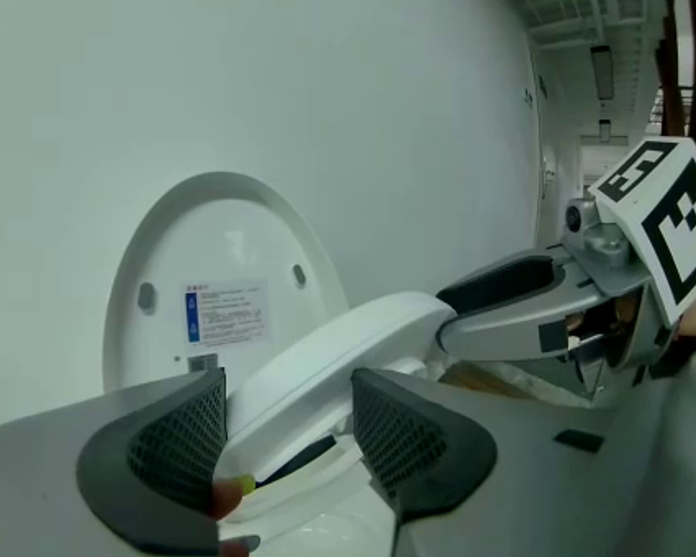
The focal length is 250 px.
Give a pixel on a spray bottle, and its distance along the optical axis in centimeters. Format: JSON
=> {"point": null, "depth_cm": null}
how far between the toilet seat at column 334, row 353 and the surface at column 130, row 184
Use centimeters. Format: JSON
=> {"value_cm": 44.4}
How far from the surface at column 397, row 164 is the surface at column 359, row 174 in centimeters? Format: JSON
=> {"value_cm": 14.6}
